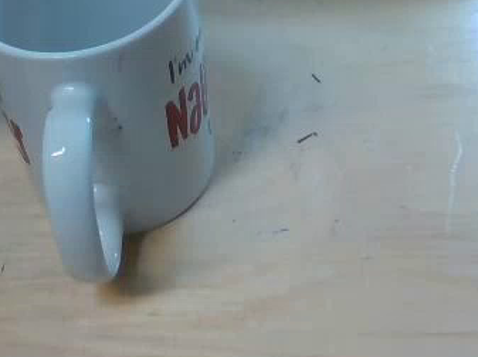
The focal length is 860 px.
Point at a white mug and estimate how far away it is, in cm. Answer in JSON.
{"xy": [97, 82], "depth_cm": 28.7}
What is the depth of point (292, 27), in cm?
41.5
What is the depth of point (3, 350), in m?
0.333
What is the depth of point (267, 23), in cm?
41.9
